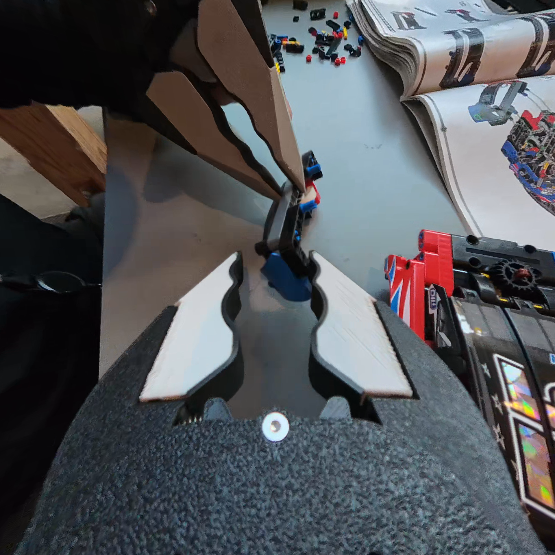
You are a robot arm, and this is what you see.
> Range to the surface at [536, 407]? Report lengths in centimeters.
8.9
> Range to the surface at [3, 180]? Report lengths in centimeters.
119.2
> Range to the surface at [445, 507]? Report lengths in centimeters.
4.1
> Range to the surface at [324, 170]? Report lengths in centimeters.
23.5
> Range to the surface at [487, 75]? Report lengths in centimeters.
24.4
